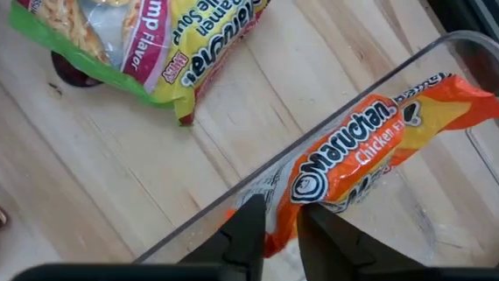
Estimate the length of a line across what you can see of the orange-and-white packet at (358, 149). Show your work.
Actual size ≈ 2.9 cm
Edges: (339, 117), (376, 179)
Size in the image = √((376 - 339)² + (179 - 117)²) = 72 px
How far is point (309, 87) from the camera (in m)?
0.229
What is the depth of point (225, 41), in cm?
17.7
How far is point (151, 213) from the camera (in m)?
0.195
